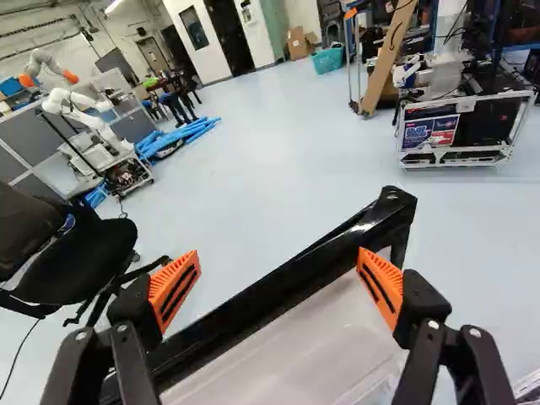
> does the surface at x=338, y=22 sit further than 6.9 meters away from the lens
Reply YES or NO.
NO
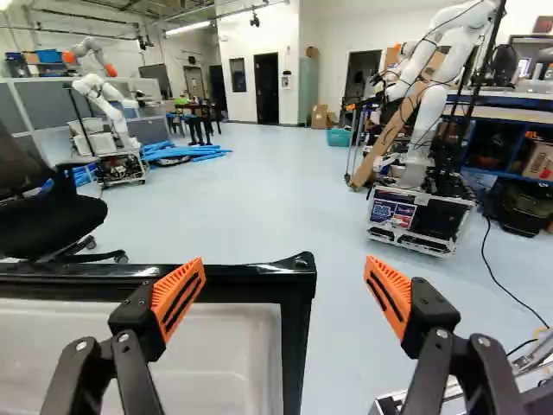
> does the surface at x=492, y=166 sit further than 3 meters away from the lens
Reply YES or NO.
NO
